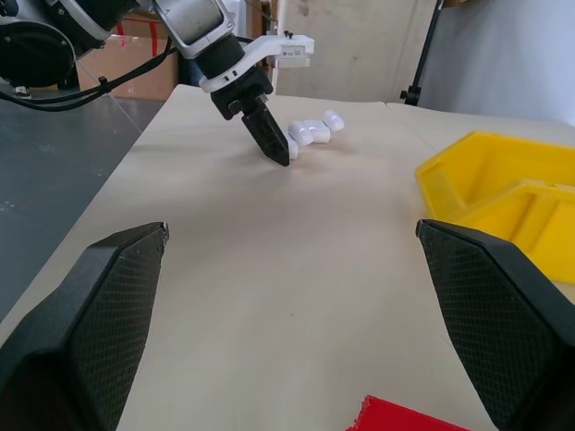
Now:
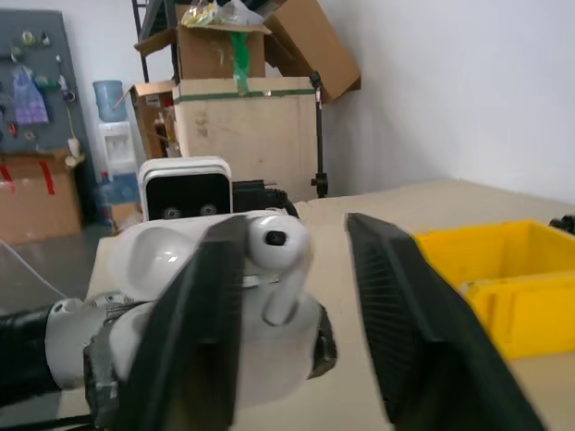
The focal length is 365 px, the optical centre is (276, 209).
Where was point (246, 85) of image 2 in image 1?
out of view
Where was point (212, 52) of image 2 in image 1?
out of view
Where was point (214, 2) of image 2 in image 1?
out of view
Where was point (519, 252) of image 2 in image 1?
out of view
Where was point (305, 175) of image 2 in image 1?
[398, 85]
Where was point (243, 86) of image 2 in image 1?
out of view
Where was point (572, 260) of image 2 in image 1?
out of view
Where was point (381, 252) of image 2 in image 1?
on the gripper
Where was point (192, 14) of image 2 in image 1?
out of view
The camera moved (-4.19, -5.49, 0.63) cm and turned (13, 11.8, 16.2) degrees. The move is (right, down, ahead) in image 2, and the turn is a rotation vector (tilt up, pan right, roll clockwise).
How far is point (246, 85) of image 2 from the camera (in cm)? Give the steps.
Same point in image 1: out of view, so can't triangulate
Depth ≈ 97.9 cm
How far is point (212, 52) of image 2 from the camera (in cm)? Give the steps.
Same point in image 1: out of view, so can't triangulate
Depth ≈ 96.8 cm
